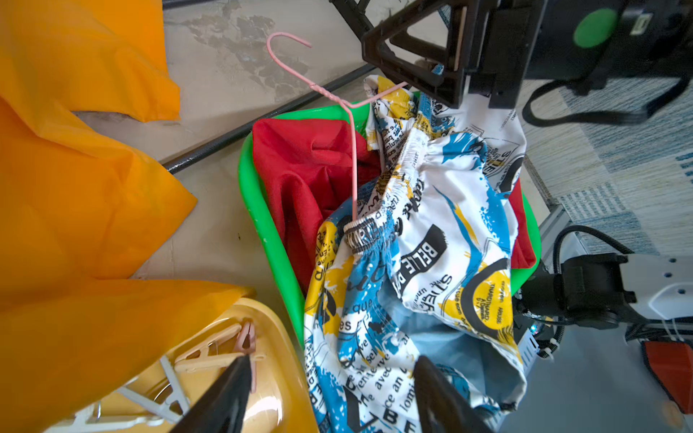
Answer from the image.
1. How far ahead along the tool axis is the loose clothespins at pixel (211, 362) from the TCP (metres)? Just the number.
0.074
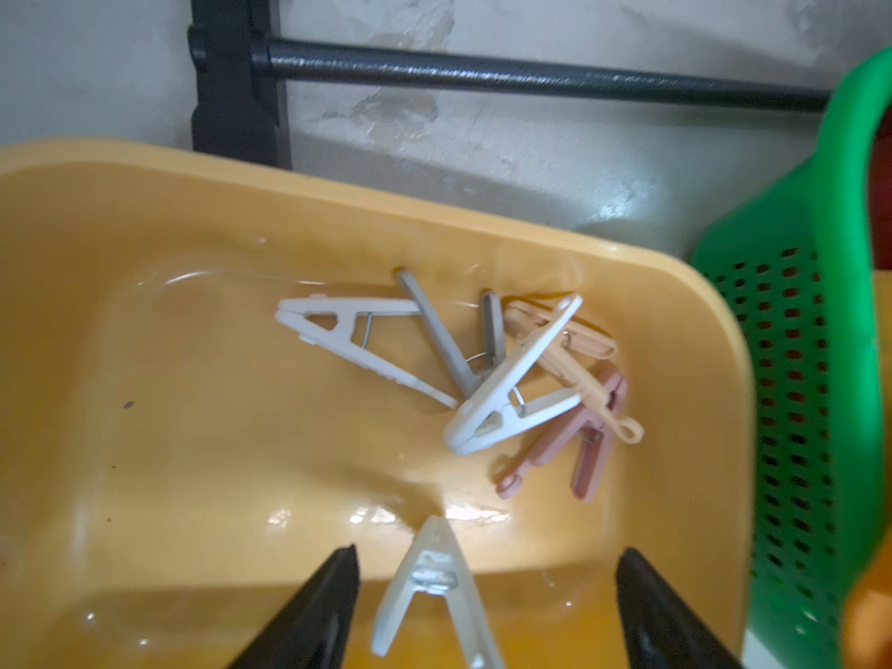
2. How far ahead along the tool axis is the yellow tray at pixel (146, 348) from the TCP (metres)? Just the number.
0.048
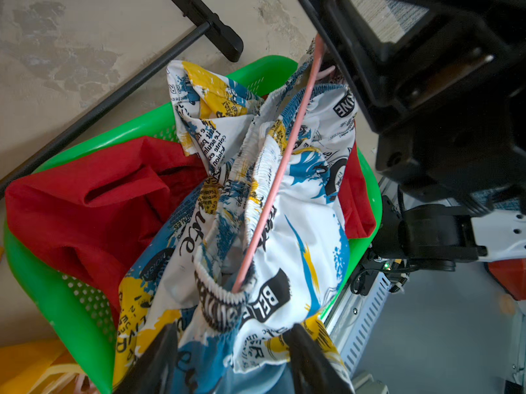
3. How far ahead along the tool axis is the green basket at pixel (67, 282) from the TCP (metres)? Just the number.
0.057
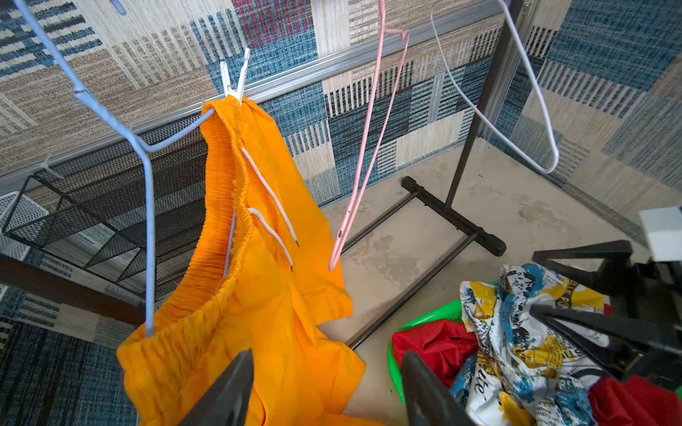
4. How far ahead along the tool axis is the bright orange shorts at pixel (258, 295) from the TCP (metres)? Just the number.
0.100
